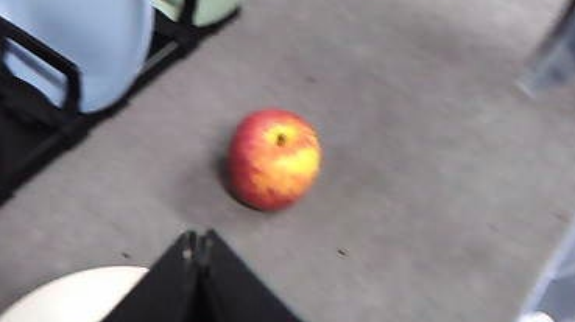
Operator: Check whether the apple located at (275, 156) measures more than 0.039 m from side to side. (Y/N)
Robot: Y
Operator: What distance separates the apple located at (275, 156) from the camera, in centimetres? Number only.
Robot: 52.5
